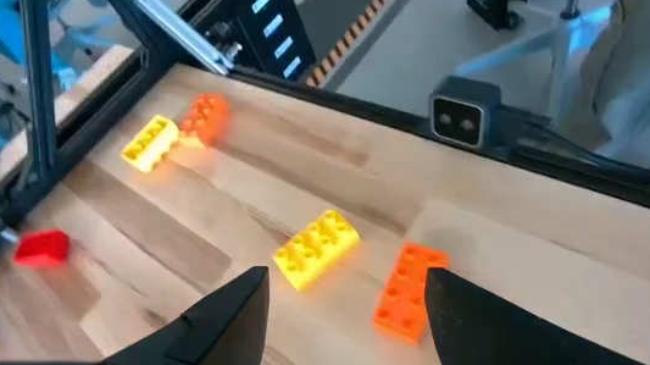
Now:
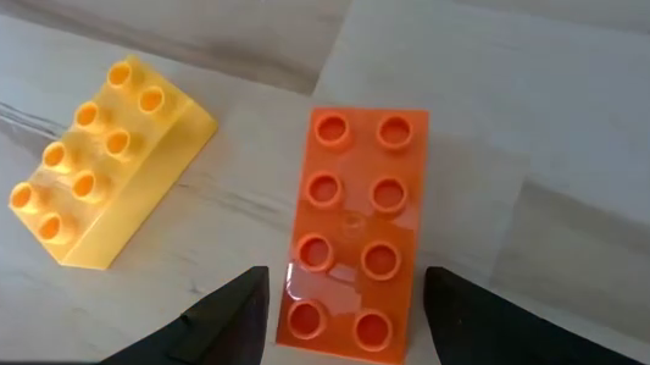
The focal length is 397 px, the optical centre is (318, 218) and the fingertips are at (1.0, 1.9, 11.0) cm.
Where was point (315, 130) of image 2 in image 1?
[404, 252]
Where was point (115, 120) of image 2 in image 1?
[324, 232]
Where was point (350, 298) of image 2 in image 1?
[402, 311]
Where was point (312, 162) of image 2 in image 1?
[400, 263]
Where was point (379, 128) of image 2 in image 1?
[427, 256]
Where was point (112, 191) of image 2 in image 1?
[319, 259]
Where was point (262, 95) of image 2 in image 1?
[383, 233]
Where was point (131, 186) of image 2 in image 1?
[325, 258]
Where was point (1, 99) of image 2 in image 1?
[264, 211]
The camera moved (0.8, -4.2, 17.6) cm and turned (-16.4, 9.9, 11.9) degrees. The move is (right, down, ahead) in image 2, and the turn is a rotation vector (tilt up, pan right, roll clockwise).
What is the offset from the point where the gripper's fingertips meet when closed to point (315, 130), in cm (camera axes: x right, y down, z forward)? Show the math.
Match in image 1: (404, 252)
Lens distortion: small
Corrected for the turn = (404, 252) rotated by (16.4, -9.9, -11.9) degrees = (328, 127)
Disparity in x = 328 − 315 = 13 px
Pixels from centre = 328 − 318 = 10 px
Depth = (focal length × move right − pixels from centre × move ahead) / disparity = (397 × 0.8 − 10 × 17.6) / 13 = (317.6 − 176) / 13 = 141.6 / 13 = 10.9 cm
Right of the camera = (x − centre x) × depth / focal length = (315 − 318) × 10.9 / 397 = -0.1 cm
Down from the camera = (y − centre y) × depth / focal length = (130 − 218) × 10.9 / 397 = -2.4 cm
Offset = (right, down, depth) − fingertips = (-0.1, -2.4, 10.9) − (1.0, 1.9, 11.0) = (-1.1, -4.3, -0.1) cm
Is that point where the fingertips would close? no
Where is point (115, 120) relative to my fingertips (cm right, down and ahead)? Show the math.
Match in image 1: (324, 232)
Lens distortion: small
Corrected for the turn = (324, 232) rotated by (16.4, -9.9, -11.9) degrees = (245, 122)
Disparity in x = 245 − 115 = 130 px
Pixels from centre = 245 − 318 = -73 px
Depth = (focal length × move right − pixels from centre × move ahead) / disparity = (397 × 0.8 − (-73) × 17.6) / 130 = (317.6 − (-1284.8)) / 130 = 1602.4 / 130 = 12.3 cm
Right of the camera = (x − centre x) × depth / focal length = (115 − 318) × 12.3 / 397 = -6.3 cm
Down from the camera = (y − centre y) × depth / focal length = (120 − 218) × 12.3 / 397 = -3.0 cm
Offset = (right, down, depth) − fingertips = (-6.3, -3.0, 12.3) − (1.0, 1.9, 11.0) = (-7.3, -4.9, 1.3) cm
Is that point where the fingertips would close? no
